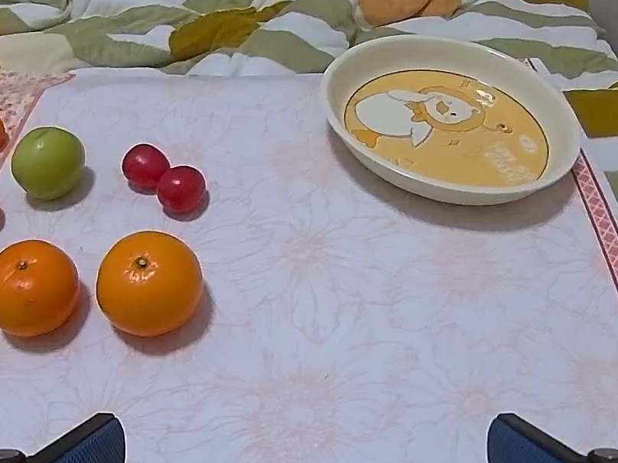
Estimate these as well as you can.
Hey, how wide's the orange near (151, 285)? Use millimeters.
59mm

Of the plate near (456, 122) and the orange near (151, 285), which one is farther from the camera?
the plate

camera to the green fruit near (49, 157) distance pls
Use millimeters.
353mm

